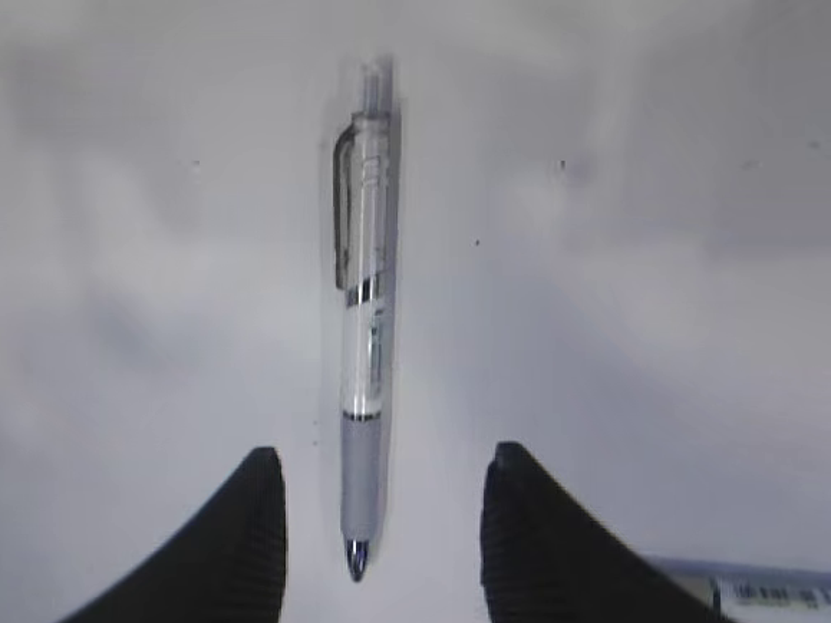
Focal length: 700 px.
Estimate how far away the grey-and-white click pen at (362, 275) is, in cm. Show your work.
Real size ~ 15.5 cm
Opposite edges: (352, 577), (370, 62)
Apparent size = sqrt((370 - 352)**2 + (577 - 62)**2) = 515 px
Distance from the camera = focal length * real size / apparent size = 700 * 15.5 / 515 = 21.1 cm
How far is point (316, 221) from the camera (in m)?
0.206
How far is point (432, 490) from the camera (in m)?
0.218
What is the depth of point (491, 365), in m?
0.206
